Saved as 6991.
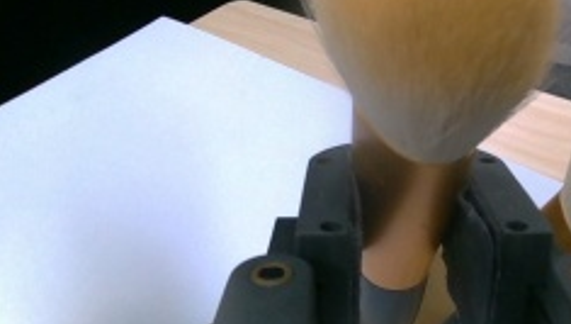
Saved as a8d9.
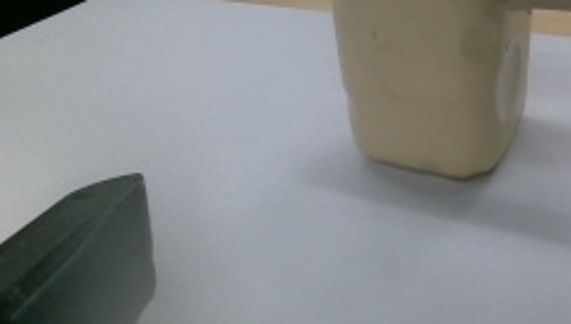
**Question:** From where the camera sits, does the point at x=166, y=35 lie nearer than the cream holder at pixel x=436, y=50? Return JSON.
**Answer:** {"estimate": false}

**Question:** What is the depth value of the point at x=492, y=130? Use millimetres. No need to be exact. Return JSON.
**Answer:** {"estimate_mm": 241}

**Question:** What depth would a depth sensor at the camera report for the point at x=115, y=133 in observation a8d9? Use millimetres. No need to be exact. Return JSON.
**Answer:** {"estimate_mm": 381}

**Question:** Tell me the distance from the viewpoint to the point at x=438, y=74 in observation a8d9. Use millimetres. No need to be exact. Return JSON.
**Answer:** {"estimate_mm": 226}

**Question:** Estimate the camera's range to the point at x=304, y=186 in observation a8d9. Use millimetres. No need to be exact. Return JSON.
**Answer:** {"estimate_mm": 287}

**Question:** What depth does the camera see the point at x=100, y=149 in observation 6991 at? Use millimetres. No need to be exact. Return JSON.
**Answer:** {"estimate_mm": 458}

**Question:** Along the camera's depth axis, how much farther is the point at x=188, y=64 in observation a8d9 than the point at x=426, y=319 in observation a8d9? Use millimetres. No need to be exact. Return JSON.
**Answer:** {"estimate_mm": 255}

